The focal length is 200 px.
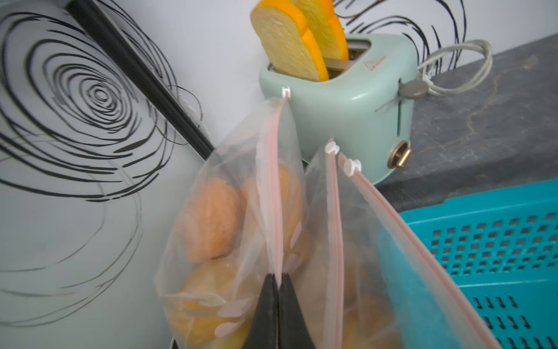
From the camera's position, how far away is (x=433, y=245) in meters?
0.181

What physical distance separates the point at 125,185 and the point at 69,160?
0.075 meters

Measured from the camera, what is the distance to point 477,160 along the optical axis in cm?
26.8

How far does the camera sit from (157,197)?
37.3cm

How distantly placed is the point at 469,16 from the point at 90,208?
0.673m

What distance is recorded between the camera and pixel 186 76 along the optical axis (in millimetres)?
426

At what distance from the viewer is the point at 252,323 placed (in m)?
0.065

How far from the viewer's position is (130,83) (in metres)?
0.375

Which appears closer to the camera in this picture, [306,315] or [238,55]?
[306,315]

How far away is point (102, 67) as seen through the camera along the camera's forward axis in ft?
1.096

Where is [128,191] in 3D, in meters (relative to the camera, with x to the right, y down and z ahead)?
(-0.250, 0.025, 0.327)

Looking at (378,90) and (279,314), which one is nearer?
(279,314)

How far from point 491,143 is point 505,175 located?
0.053 meters

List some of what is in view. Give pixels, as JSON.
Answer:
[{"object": "potatoes", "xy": [211, 217]}]

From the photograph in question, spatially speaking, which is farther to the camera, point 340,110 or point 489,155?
point 489,155

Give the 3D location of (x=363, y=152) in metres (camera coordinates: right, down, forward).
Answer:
(0.106, -0.027, 0.242)

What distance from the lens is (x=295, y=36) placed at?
0.219 metres

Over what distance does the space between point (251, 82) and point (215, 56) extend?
0.276 feet
